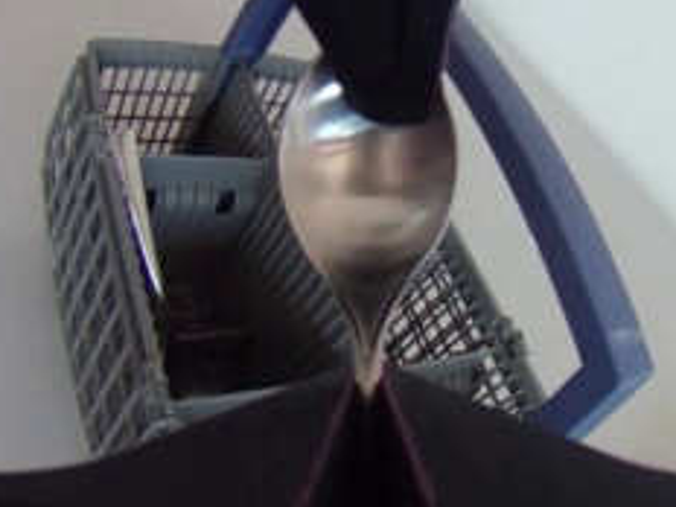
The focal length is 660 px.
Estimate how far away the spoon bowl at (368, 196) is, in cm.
10.5
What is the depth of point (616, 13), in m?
0.732
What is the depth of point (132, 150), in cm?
24.3
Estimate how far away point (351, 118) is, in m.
0.101
